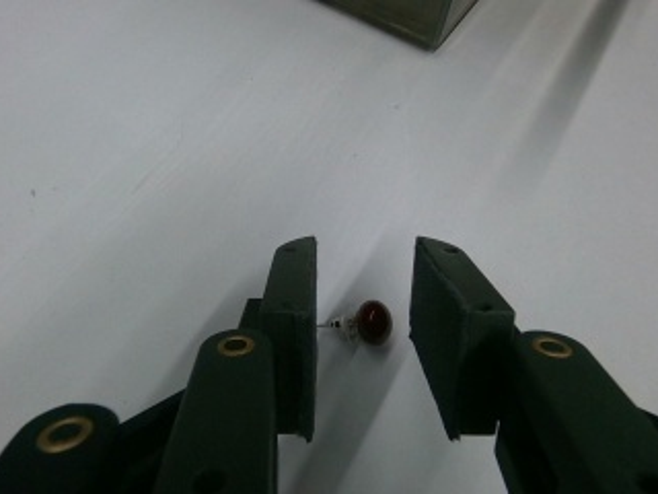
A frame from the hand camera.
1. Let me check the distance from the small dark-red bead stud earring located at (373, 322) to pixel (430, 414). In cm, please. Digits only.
2.6
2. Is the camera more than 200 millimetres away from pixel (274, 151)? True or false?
false
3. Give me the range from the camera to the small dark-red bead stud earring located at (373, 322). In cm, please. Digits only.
11.4
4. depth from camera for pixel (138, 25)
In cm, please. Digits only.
17.0
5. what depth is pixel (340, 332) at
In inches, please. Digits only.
4.6
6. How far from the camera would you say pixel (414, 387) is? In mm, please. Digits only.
112
